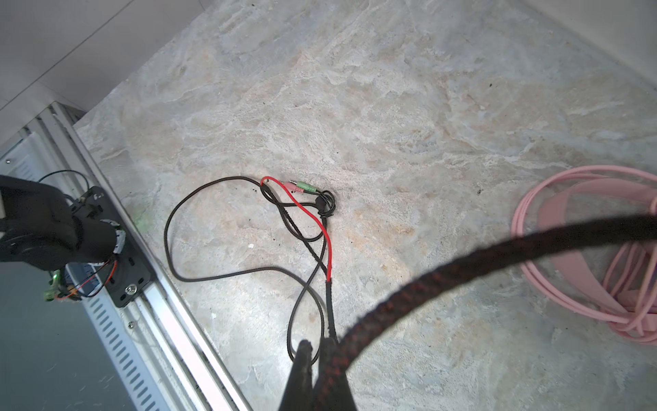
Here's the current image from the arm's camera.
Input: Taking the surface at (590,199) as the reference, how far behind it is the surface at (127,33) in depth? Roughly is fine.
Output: roughly 6 inches
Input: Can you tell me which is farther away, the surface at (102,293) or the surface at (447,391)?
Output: the surface at (102,293)
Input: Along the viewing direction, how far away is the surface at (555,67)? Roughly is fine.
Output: roughly 14 inches
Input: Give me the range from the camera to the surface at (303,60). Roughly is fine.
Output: roughly 16 inches
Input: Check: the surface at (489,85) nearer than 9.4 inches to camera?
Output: no
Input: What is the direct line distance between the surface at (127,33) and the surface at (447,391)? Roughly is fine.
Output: roughly 31 inches
